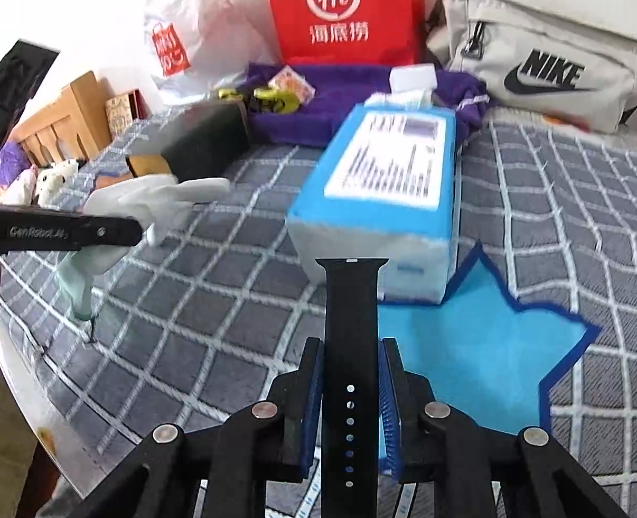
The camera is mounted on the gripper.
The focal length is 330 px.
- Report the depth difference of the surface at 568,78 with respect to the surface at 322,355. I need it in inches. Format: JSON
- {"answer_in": 6.8}
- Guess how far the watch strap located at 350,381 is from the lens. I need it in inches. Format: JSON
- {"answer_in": 4.3}
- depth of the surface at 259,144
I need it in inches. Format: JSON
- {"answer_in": 13.9}
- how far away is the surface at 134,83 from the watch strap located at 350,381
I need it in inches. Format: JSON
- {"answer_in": 39.7}
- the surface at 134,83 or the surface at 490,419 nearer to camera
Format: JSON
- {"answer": "surface at 490,419"}
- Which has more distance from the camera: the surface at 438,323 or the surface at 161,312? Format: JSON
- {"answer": "surface at 161,312"}
